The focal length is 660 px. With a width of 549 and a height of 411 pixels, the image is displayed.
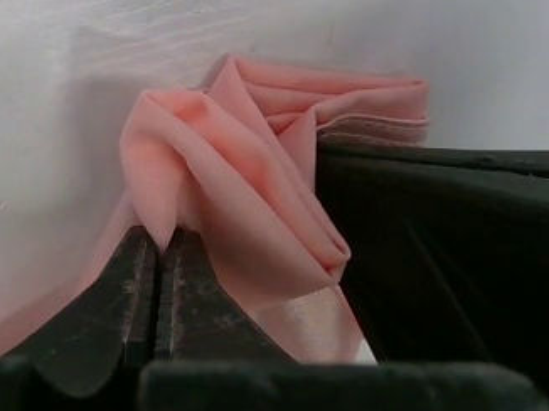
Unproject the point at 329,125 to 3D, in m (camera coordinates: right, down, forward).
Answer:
(0.013, -0.019, 0.160)

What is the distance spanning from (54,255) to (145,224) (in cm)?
3.1

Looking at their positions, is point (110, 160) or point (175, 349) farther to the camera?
point (110, 160)

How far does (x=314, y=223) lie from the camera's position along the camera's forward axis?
0.14m

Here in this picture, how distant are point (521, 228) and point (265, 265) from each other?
0.05m

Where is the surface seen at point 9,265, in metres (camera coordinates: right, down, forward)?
(-0.062, 0.014, 0.147)

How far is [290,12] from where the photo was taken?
0.502ft

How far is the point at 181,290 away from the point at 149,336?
0.054 feet

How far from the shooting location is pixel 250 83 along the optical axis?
15.3cm

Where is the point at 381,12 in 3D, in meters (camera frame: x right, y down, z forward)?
(0.026, -0.048, 0.165)

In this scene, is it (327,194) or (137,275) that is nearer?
(137,275)

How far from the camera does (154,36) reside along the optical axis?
0.14m

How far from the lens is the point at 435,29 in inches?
6.90

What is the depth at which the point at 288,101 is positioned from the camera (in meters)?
0.16

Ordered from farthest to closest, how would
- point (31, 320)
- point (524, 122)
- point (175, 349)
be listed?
1. point (524, 122)
2. point (31, 320)
3. point (175, 349)

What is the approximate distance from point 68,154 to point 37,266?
0.096 ft

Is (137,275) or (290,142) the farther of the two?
(290,142)

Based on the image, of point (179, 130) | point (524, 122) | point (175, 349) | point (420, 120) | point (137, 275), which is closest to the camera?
point (175, 349)

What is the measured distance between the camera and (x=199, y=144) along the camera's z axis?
13.5 cm

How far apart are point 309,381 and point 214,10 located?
122 mm

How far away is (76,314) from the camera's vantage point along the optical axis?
0.09 m

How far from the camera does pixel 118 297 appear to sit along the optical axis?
9.9cm

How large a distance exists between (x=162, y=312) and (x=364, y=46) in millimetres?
99
